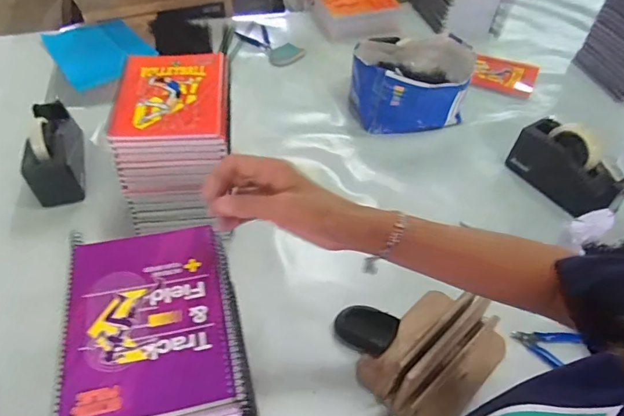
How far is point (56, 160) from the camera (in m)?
0.784
